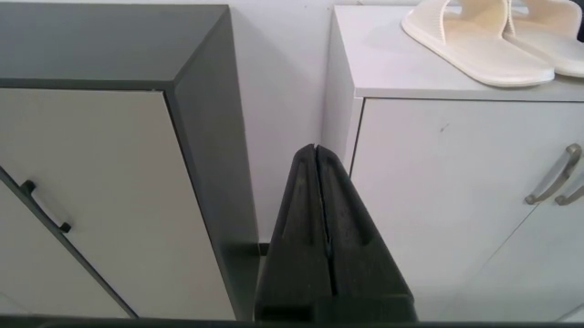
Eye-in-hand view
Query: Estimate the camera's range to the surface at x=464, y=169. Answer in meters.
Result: 0.304
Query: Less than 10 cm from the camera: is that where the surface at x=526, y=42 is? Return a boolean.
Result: False
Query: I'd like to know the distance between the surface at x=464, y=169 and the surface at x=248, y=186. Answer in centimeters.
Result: 49.1
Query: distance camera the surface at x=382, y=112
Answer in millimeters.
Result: 277
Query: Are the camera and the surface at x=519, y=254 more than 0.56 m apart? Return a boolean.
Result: False
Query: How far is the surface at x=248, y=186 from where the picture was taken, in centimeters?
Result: 70.6
